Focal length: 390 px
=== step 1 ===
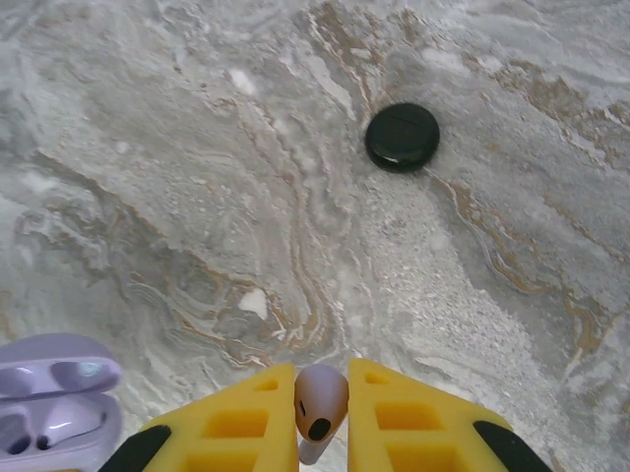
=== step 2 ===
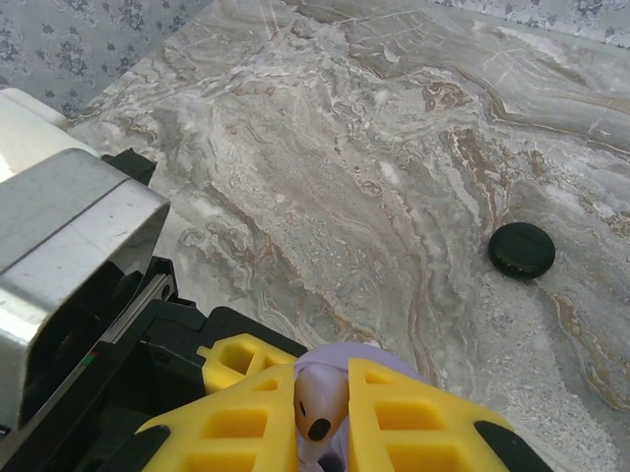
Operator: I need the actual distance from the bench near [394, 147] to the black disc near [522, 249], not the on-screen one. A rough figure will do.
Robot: 164 mm
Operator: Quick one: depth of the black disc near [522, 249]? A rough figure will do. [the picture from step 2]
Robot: 305 mm
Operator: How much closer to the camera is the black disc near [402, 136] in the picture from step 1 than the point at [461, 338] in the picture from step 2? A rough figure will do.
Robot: 50 mm
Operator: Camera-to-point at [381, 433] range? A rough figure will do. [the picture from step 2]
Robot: 60 mm
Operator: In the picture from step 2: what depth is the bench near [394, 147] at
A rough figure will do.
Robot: 402 mm
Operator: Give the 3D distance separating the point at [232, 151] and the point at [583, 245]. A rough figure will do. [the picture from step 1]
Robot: 244 mm
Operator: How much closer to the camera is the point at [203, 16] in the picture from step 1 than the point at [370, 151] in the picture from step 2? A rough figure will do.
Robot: 66 mm
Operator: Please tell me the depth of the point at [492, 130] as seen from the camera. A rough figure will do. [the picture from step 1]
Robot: 257 mm
